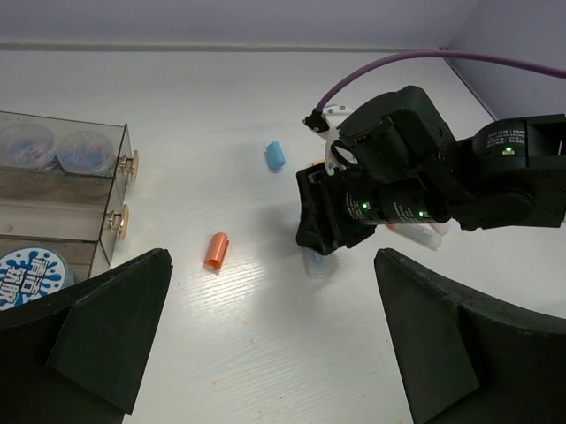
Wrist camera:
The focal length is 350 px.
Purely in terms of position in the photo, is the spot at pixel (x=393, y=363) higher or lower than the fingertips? In the photo, the spot at pixel (x=393, y=363) appears lower than the fingertips.
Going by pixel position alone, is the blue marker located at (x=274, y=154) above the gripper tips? Yes.
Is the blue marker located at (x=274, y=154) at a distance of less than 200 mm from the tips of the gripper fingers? no
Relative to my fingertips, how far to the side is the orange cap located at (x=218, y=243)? It's 74 mm to the left.
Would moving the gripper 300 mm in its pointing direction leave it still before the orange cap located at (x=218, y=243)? no
